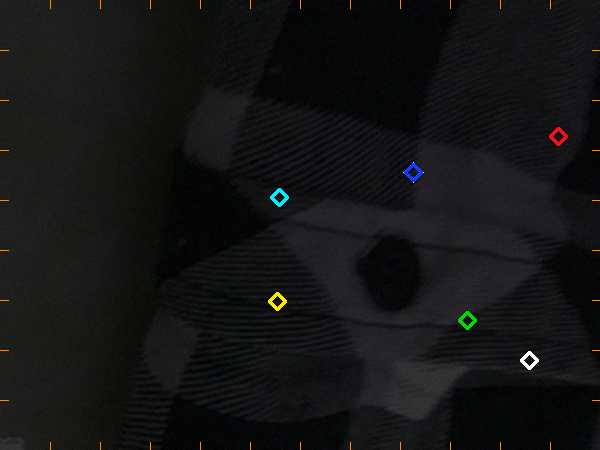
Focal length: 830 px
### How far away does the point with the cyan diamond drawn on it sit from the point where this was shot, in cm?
Roughly 12.8 centimetres

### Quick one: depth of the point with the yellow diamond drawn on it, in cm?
Roughly 13.3 centimetres

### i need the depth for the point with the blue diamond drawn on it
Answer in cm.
Roughly 14.2 centimetres

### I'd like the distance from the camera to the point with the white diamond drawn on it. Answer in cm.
Roughly 15.8 centimetres

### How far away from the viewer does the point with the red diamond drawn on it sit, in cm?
Roughly 16.1 centimetres

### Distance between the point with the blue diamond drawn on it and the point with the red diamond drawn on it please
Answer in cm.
Roughly 3.7 centimetres

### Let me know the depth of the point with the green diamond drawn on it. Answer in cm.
Roughly 15.1 centimetres

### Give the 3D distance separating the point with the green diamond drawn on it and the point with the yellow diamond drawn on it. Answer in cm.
Roughly 3.8 centimetres

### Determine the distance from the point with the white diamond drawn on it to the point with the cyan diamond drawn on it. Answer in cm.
Roughly 6.2 centimetres

